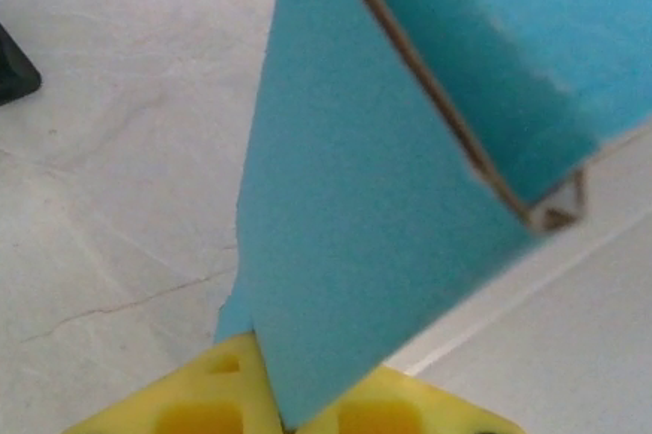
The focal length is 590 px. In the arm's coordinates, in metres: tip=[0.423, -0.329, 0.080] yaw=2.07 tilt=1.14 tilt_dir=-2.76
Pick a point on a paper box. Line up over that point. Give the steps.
Paper box: pixel (497, 6)
Spot straight below the gripper: (287, 375)
Gap right in the picture ~ -0.001 m
Gap up in the picture ~ 0.006 m
Picture right, in the arm's axes = (cos(yaw), sin(yaw)) = (cos(2.07), sin(2.07)) = (-0.479, 0.878)
Picture up, in the arm's axes = (-sin(yaw), cos(yaw)) = (-0.878, -0.479)
Move = gap right * picture right + gap up * picture up = -0.001 * (-0.479, 0.878) + 0.006 * (-0.878, -0.479) = (-0.005, -0.004) m
New position = tip + move = (0.423, -0.329) + (-0.005, -0.004) = (0.418, -0.333) m
Distance to move = sqrt((-0.005)**2 + (-0.004)**2) = 0.006 m
Already lined up (within 0.02 m)? 0.006 < 0.02, so yes
